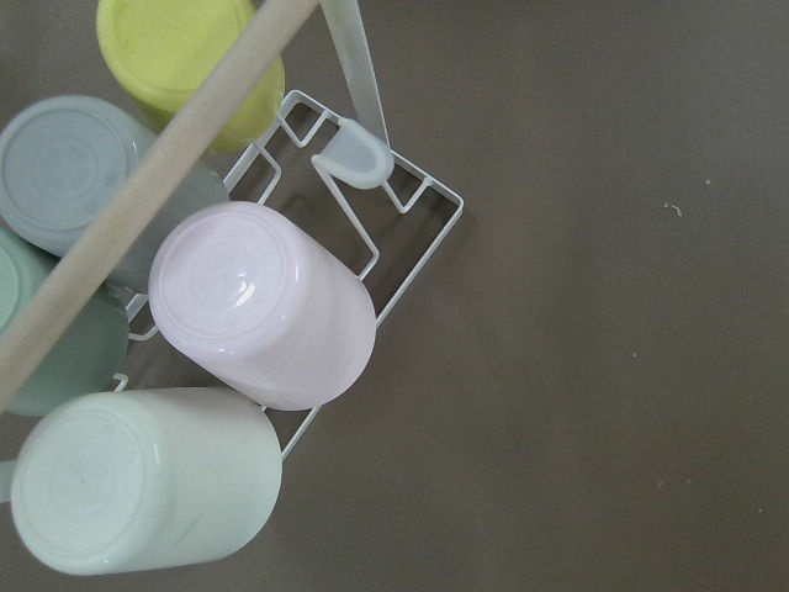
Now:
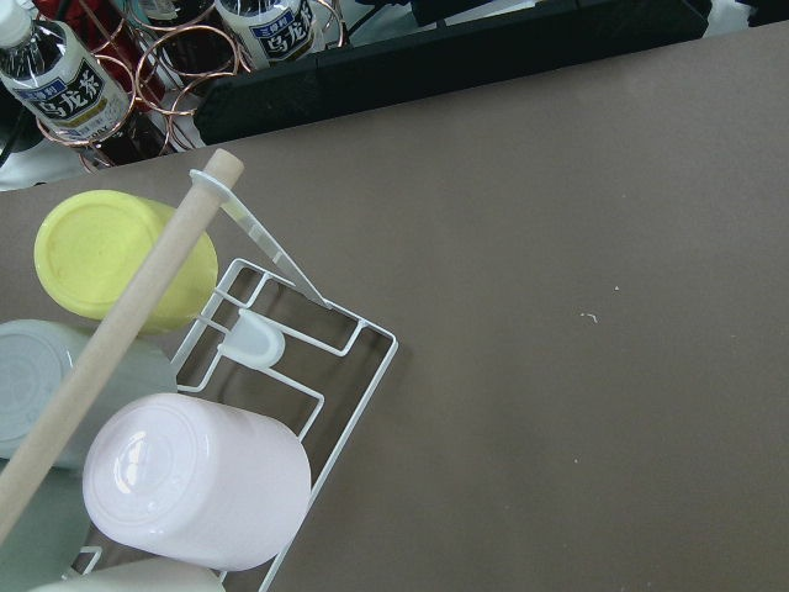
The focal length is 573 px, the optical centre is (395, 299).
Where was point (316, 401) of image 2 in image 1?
[370, 255]
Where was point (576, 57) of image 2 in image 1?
out of view
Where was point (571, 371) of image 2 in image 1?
[644, 263]
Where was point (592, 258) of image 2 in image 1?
[687, 145]
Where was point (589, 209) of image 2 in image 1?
[694, 90]
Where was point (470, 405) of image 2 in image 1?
[531, 283]
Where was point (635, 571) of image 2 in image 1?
[675, 468]
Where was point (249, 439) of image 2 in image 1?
[331, 271]
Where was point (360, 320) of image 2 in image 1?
[426, 177]
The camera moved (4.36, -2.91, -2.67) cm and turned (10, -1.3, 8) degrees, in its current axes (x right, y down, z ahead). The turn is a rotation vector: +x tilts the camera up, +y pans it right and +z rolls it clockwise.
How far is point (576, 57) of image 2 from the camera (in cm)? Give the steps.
In image 1: out of view, so can't triangulate
Estimated depth ≈ 42.6 cm
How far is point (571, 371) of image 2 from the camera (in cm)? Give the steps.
In image 1: (644, 263)
Lens distortion: small
Corrected for the turn = (644, 263) rotated by (-10, 1.3, -8) degrees = (659, 327)
Parallax in x = 659 − 571 = 88 px
Pixels from centre = 659 − 395 = 264 px
Depth = (focal length × move right − pixels from centre × move ahead) ÷ parallax = (573 × 4.36 − 264 × (-2.67)) ÷ 88 = (2498.28 − (-704.88)) ÷ 88 = 3203.16 ÷ 88 = 36.4 cm
